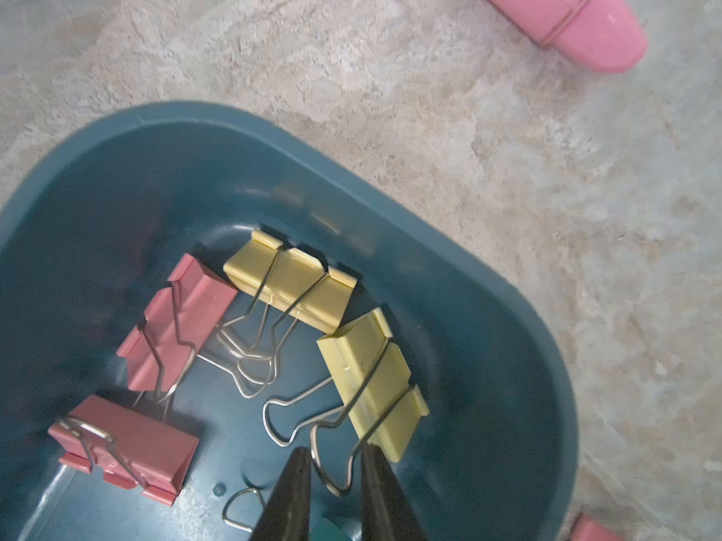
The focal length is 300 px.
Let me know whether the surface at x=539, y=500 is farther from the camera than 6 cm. yes
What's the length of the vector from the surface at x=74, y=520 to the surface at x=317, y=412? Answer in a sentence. The distance of the surface at x=74, y=520 from the surface at x=317, y=412 is about 11.3 cm.
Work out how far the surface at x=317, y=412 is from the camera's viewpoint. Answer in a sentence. The surface at x=317, y=412 appears at a camera distance of 13.5 cm.
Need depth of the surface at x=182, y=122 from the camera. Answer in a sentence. From the look of it, the surface at x=182, y=122 is 7.7 cm from the camera.
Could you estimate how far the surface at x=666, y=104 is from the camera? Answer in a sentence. The surface at x=666, y=104 sits 17.8 cm from the camera.
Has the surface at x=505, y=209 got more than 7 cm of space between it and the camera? yes
